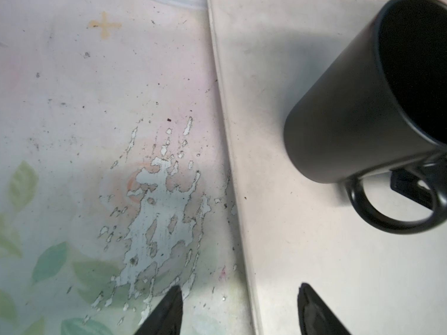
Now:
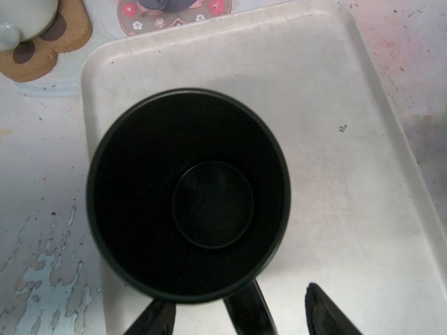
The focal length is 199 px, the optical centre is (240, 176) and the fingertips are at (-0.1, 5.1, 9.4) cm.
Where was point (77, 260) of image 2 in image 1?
[194, 169]
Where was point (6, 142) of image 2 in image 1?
[114, 36]
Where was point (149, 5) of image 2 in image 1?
out of view
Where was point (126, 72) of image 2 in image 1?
[244, 2]
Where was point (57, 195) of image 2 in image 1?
[172, 103]
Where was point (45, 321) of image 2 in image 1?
[161, 224]
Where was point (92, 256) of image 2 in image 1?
[210, 166]
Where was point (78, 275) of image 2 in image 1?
[195, 184]
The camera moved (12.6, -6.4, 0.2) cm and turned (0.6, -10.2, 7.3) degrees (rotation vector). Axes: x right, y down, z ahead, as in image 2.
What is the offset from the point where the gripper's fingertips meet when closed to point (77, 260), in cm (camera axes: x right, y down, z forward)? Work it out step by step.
Same point in image 1: (194, 169)
Lens distortion: small
Without the rotation = (194, 169) rotated by (-0.6, 10.2, -7.3) degrees = (230, 175)
Shift in x = 230 - 77 = 153 px
Pixels from centre = 230 - 240 = -10 px
Depth = (focal length * move right - pixels from centre * move ahead) / shift = (199 * 12.6 - (-10) * 0.2) / 153 = (2507.4 - (-2)) / 153 = 2509.4 / 153 = 16.4 cm
Right of the camera ~ -13.4 cm
Down from the camera ~ 6.4 cm
From the fingertips = (right, down, depth) - fingertips = (-13.4, 6.4, 16.4) - (-0.1, 5.1, 9.4) = (-13.3, 1.3, 7.0) cm
Would closing now pinch that exact spot? no
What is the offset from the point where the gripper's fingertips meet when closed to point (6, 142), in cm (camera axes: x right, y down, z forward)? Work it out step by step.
Same point in image 1: (114, 36)
Lens distortion: small
Without the rotation = (114, 36) rotated by (-0.6, 10.2, -7.3) degrees = (145, 65)
Shift in x = 145 - 6 = 139 px
Pixels from centre = 145 - 240 = -95 px
Depth = (focal length * move right - pixels from centre * move ahead) / shift = (199 * 12.6 - (-95) * 0.2) / 139 = (2507.4 - (-19)) / 139 = 2526.4 / 139 = 18.2 cm
Right of the camera = (x - centre x) * depth / focal length = (6 - 240) * 18.2 / 199 = -21.4 cm
Down from the camera = (y - centre y) * depth / focal length = (142 - 176) * 18.2 / 199 = -3.1 cm
From the fingertips = (right, down, depth) - fingertips = (-21.4, -3.1, 18.2) - (-0.1, 5.1, 9.4) = (-21.3, -8.2, 8.8) cm
Would closing now pinch that exact spot? no
